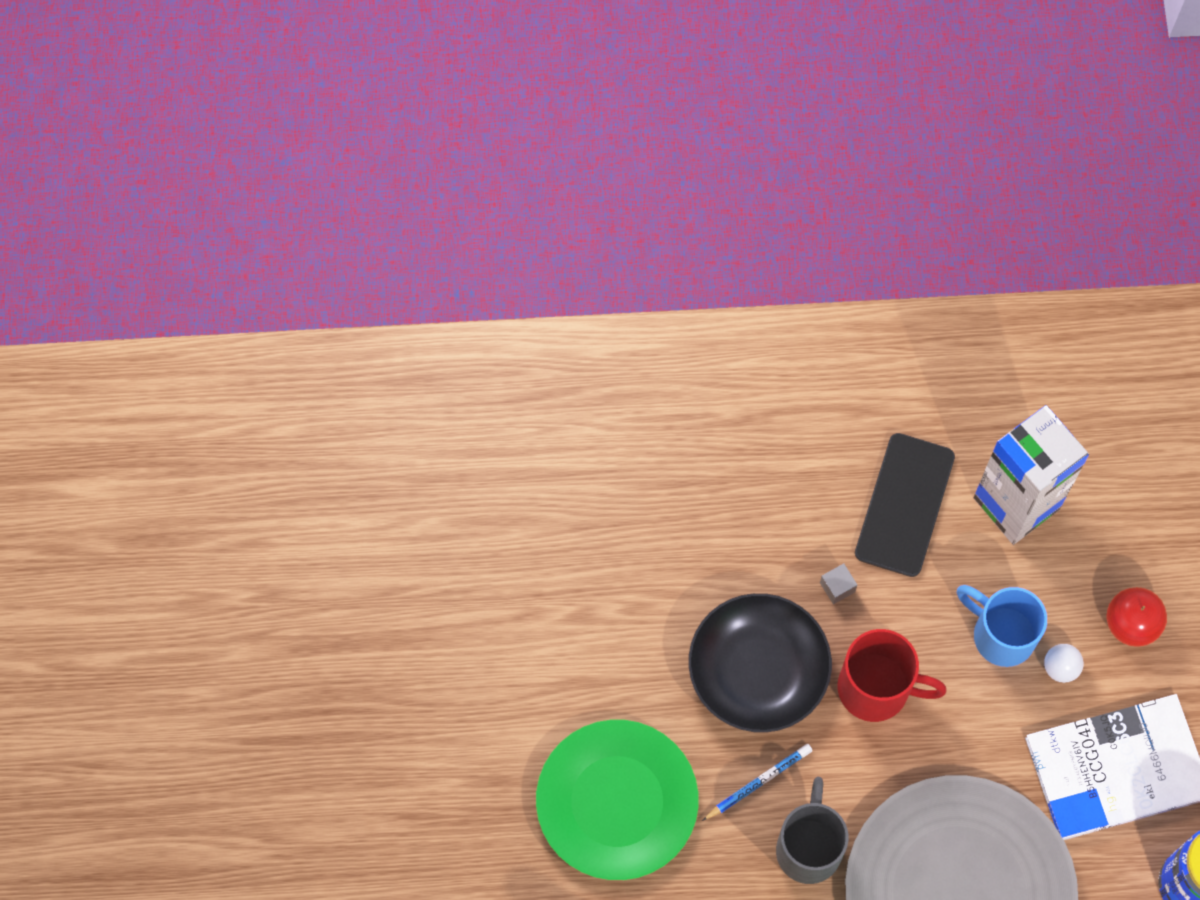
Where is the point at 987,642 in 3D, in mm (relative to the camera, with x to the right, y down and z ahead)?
(428, 213, 2838)

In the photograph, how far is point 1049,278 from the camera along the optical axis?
3.816 metres

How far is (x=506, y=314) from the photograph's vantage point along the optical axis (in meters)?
3.800

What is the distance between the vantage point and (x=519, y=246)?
12.585 feet

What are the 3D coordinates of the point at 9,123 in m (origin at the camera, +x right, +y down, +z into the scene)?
(-0.897, -0.496, 3.906)

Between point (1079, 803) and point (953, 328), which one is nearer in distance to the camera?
point (1079, 803)

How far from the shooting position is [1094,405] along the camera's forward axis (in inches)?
117.57

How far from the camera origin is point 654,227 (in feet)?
12.616

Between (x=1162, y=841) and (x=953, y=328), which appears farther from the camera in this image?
(x=953, y=328)

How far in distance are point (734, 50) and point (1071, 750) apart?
4.880 ft

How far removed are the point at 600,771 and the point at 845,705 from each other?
28.2 cm

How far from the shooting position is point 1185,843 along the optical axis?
2702mm

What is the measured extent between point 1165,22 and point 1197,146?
0.213 m

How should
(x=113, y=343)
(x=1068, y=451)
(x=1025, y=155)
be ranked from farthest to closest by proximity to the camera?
(x=1025, y=155)
(x=113, y=343)
(x=1068, y=451)

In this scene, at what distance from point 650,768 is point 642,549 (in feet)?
0.835

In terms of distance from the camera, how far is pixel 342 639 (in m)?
2.897

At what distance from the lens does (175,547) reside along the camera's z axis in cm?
293.3
